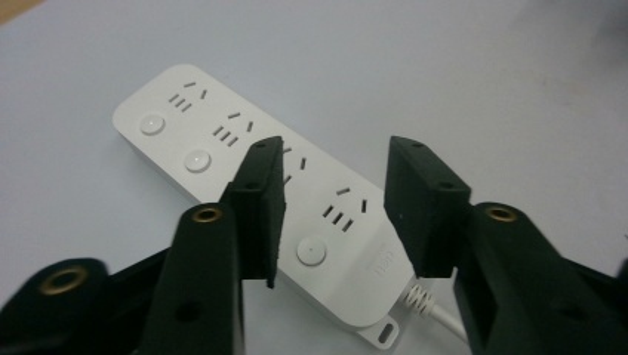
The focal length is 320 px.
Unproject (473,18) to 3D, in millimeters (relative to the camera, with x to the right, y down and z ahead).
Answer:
(143, -144, 288)

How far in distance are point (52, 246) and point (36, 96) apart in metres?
0.137

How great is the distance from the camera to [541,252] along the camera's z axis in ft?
0.208

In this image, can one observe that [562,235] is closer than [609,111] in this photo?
Yes

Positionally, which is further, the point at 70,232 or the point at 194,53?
the point at 194,53

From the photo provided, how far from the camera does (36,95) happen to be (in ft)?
0.842

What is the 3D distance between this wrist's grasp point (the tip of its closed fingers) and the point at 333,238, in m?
0.060

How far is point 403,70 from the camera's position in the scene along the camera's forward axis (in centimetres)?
26.0

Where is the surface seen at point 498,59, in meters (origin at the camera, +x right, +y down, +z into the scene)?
(0.152, -0.097, 0.263)

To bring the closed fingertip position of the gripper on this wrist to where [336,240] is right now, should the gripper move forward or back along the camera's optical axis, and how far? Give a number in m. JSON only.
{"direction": "forward", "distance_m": 0.053}

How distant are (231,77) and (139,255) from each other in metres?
0.150

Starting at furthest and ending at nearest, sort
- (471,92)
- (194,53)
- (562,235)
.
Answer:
(194,53)
(471,92)
(562,235)

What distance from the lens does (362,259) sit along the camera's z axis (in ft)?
0.523

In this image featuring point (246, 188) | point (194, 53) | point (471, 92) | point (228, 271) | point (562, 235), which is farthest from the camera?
point (194, 53)

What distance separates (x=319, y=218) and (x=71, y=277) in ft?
0.390

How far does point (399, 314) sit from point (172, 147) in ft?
0.531

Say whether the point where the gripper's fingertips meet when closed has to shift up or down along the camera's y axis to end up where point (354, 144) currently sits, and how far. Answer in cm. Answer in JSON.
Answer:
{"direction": "up", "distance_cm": 2.6}

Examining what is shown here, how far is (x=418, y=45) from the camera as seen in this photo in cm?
27.4

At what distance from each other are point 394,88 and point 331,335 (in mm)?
182

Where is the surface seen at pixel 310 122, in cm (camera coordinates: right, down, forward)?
(-0.3, -4.1, 23.8)

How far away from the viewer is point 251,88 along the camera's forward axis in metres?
0.255

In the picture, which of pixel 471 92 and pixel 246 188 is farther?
pixel 471 92

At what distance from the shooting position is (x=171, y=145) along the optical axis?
19.2 centimetres

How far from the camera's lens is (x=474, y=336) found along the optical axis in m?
0.069

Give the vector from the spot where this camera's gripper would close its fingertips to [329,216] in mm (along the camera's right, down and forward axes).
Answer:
(-2, 19, 59)

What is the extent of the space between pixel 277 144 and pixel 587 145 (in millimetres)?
233

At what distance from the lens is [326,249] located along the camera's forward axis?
0.162m
